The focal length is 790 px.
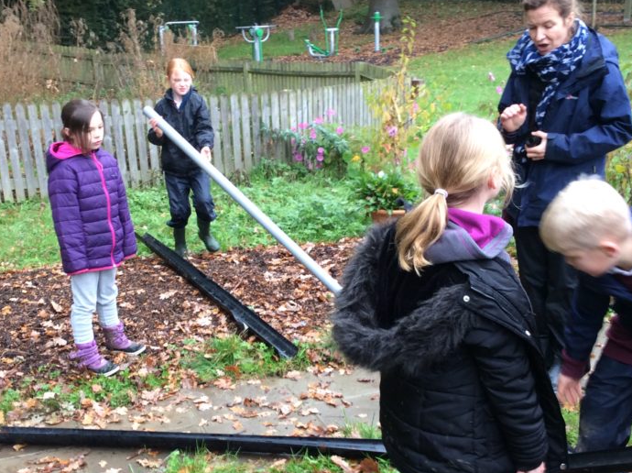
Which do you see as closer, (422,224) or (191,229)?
(422,224)

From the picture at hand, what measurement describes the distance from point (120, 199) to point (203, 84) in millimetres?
11525

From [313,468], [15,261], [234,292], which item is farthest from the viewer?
[15,261]

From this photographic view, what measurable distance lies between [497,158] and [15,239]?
6910 mm

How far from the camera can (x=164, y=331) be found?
5.52 metres

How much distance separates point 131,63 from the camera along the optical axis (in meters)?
15.4

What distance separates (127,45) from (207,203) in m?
8.38

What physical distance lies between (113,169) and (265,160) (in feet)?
19.6

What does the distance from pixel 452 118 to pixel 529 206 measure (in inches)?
63.8

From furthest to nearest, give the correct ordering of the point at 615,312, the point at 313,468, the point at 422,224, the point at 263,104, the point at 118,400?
the point at 263,104, the point at 118,400, the point at 313,468, the point at 615,312, the point at 422,224

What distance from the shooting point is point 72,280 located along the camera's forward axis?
4.82m

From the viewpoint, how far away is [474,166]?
7.65ft

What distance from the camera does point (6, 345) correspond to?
5.30m

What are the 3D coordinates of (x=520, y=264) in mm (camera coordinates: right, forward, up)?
(1022, 3995, -141)

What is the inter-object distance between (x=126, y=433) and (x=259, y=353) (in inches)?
48.6

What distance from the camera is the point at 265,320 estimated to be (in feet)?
18.7

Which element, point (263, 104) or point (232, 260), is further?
point (263, 104)

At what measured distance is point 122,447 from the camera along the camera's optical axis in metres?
4.09

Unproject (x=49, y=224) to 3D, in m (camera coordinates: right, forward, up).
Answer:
(-3.02, 8.87, 0.14)

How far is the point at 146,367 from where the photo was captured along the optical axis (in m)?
5.05

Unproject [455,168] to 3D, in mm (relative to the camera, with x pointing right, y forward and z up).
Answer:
(410, 2350, 200)

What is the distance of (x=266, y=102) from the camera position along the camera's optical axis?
1081 centimetres

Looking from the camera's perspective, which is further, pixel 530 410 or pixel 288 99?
pixel 288 99
